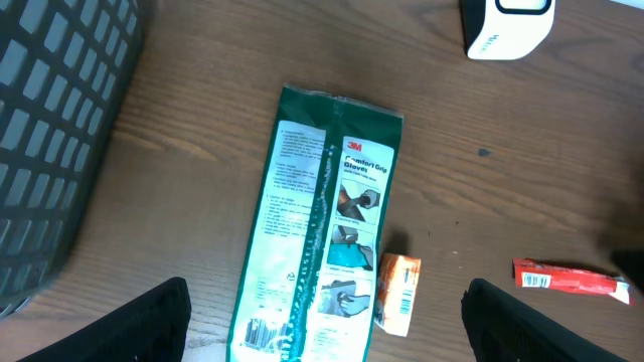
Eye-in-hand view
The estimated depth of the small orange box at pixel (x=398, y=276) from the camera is 0.321 m.
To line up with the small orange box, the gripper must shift right.
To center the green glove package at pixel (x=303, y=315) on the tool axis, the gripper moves 0.020 m to the left and 0.179 m down.
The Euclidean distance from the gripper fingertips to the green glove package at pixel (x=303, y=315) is 0.236 m.
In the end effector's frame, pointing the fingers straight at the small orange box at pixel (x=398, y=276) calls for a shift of 0.074 m to the right and 0.152 m down.
